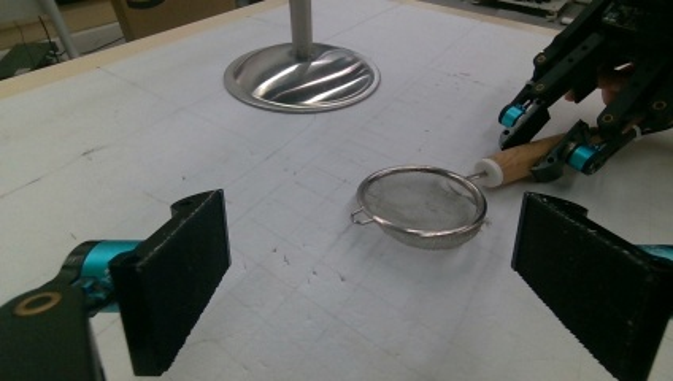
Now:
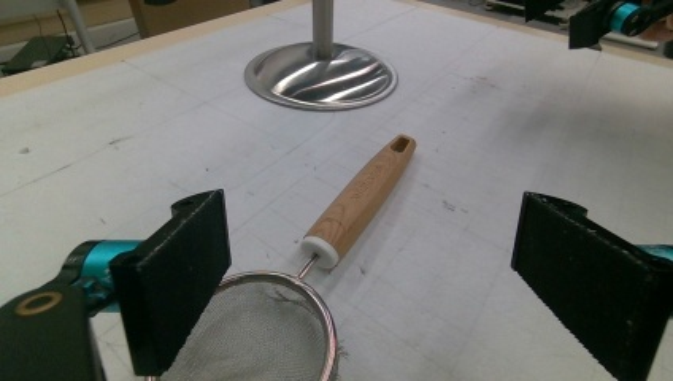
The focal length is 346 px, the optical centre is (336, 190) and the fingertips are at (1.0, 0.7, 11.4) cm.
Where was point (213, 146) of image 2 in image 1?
[190, 154]
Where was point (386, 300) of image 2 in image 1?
[367, 309]
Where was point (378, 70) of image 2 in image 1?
[360, 70]
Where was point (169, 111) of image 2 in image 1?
[145, 119]
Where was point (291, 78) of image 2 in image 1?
[271, 81]
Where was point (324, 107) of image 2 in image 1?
[305, 109]
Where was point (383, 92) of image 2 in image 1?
[364, 92]
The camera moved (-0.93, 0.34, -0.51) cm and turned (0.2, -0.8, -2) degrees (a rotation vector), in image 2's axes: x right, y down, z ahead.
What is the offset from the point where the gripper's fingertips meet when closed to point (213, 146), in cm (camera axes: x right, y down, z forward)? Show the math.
In image 1: (190, 154)
Lens distortion: small
Corrected for the turn = (190, 154) rotated by (-0.2, 0.8, 2) degrees = (197, 150)
Parallax in x = 197 - 213 = -16 px
Pixels from centre = 197 - 336 = -139 px
Depth = (focal length * move right - pixels from centre * move ahead) / parallax = (346 * (-0.93) - (-139) * (-0.51)) / (-16) = (-321.78 - 70.89) / (-16) = -392.67 / (-16) = 24.5 cm
Right of the camera = (x - centre x) * depth / focal length = (213 - 336) * 24.5 / 346 = -8.7 cm
Down from the camera = (y - centre y) * depth / focal length = (146 - 190) * 24.5 / 346 = -3.1 cm
Offset = (right, down, depth) - fingertips = (-8.7, -3.1, 24.5) - (1.0, 0.7, 11.4) = (-9.7, -3.8, 13.1) cm
Would closing now pinch that exact spot? no
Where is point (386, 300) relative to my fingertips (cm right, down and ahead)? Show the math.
In image 1: (367, 309)
Lens distortion: small
Corrected for the turn = (367, 309) rotated by (-0.2, 0.8, 2) degrees = (368, 312)
Parallax in x = 368 - 386 = -18 px
Pixels from centre = 368 - 336 = 32 px
Depth = (focal length * move right - pixels from centre * move ahead) / parallax = (346 * (-0.93) - 32 * (-0.51)) / (-18) = (-321.78 - (-16.32)) / (-18) = -305.46 / (-18) = 17.0 cm
Right of the camera = (x - centre x) * depth / focal length = (386 - 336) * 17.0 / 346 = 2.5 cm
Down from the camera = (y - centre y) * depth / focal length = (300 - 190) * 17.0 / 346 = 5.4 cm
Offset = (right, down, depth) - fingertips = (2.5, 5.4, 17.0) - (1.0, 0.7, 11.4) = (1.5, 4.7, 5.6) cm
Would closing now pinch that exact spot? no
